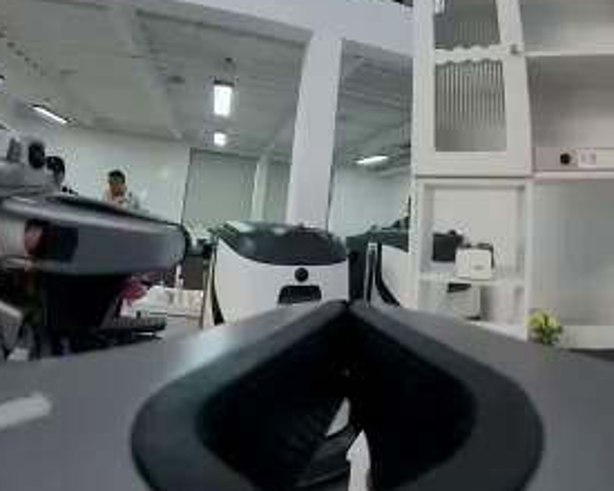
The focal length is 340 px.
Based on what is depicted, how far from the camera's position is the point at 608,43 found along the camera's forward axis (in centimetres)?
71.0

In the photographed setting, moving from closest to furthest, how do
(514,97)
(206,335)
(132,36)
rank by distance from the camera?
1. (206,335)
2. (514,97)
3. (132,36)

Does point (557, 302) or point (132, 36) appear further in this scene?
point (132, 36)

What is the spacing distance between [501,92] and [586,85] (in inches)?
15.12

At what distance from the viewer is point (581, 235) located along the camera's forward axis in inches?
44.71

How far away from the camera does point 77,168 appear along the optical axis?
5138mm

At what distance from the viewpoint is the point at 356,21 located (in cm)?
194.5

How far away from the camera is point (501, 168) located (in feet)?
2.31

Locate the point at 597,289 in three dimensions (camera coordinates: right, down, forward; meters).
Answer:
(1.095, 0.242, 1.070)

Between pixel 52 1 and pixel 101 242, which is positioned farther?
pixel 52 1

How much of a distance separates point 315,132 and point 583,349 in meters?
1.79

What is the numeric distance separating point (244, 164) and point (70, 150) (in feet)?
10.02

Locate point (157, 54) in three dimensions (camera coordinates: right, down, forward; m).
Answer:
(-1.595, -1.836, 2.952)

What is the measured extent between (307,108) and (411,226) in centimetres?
146.7

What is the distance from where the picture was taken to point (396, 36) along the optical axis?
2027 mm

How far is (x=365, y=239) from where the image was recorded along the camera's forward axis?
5.847ft

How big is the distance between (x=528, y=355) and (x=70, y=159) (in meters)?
6.59

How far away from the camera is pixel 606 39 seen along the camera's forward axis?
28.00 inches

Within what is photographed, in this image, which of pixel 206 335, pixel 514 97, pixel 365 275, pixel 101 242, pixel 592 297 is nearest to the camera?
pixel 206 335

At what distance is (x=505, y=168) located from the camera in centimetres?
69.9

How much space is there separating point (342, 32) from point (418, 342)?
236.2 centimetres

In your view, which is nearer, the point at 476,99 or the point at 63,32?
the point at 476,99

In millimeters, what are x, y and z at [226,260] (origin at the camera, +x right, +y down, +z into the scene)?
(-302, 60, 1304)
